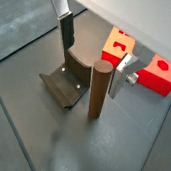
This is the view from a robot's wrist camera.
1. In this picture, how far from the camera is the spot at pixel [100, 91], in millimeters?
Approx. 211mm.
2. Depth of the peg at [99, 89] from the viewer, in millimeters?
Approx. 208mm.
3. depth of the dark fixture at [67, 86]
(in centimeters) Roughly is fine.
Approx. 34cm.
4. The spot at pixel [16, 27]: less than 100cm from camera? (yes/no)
Yes.
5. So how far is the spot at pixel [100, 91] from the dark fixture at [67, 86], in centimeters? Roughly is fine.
Approx. 15cm.
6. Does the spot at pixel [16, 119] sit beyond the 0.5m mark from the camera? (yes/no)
No.
